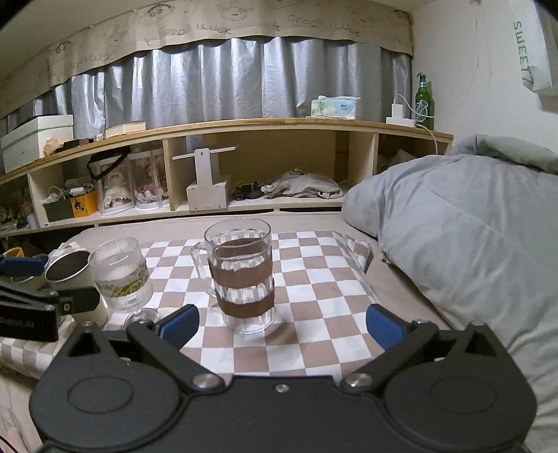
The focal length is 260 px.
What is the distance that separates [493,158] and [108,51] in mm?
1497

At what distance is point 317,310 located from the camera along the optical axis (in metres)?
0.345

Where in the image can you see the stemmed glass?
[120,275]

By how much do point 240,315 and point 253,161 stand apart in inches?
32.51

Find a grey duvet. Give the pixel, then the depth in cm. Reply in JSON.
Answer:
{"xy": [464, 244], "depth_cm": 36.7}

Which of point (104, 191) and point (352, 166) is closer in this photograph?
point (104, 191)

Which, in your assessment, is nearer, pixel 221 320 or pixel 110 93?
pixel 221 320

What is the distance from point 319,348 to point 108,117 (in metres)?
1.295

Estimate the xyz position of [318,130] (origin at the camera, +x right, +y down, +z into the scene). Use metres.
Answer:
(0.136, -0.452, 0.986)

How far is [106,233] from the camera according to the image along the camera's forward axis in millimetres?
694

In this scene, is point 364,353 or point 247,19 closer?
point 364,353

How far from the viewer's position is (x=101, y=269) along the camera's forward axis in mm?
236

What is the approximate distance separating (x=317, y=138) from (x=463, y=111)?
1.990 feet

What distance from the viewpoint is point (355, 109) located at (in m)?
0.797

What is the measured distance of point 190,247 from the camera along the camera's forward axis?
19.98 inches

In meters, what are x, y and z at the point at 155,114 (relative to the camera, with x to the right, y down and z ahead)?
(-0.546, -0.535, 0.903)

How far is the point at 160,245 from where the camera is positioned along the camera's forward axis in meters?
0.512

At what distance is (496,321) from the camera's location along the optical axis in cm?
27.0

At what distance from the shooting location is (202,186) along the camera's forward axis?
77.5 centimetres
